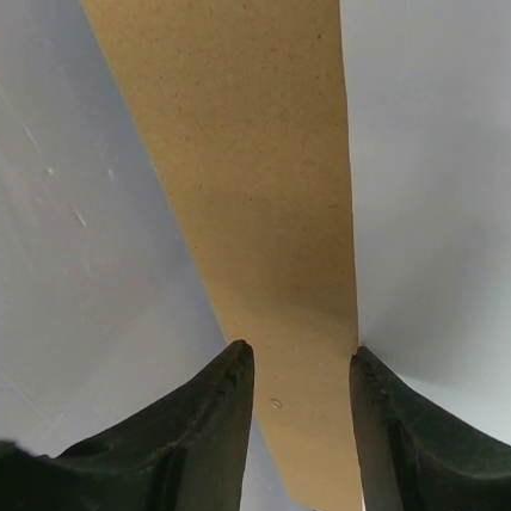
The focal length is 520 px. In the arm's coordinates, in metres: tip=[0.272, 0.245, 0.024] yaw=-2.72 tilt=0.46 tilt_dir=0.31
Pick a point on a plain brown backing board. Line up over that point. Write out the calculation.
Plain brown backing board: pixel (225, 66)
Where the gripper would land: (310, 337)
Gap right in the picture: about -0.018 m
Gap up in the picture: about 0.077 m
Picture right, in the arm's axes = (cos(yaw), sin(yaw)) = (cos(-2.72), sin(-2.72)) = (-0.912, -0.409)
Picture up, in the arm's axes = (-sin(yaw), cos(yaw)) = (0.409, -0.912)
Move = gap right * picture right + gap up * picture up = -0.018 * (-0.912, -0.409) + 0.077 * (0.409, -0.912) = (0.048, -0.063) m
Goal = tip + move = (0.272, 0.245) + (0.048, -0.063) = (0.320, 0.182) m
Length of the move = sqrt(0.048^2 + (-0.063)^2) = 0.079 m
Lined up already (within 0.02 m)? 0.079 >= 0.02, so no
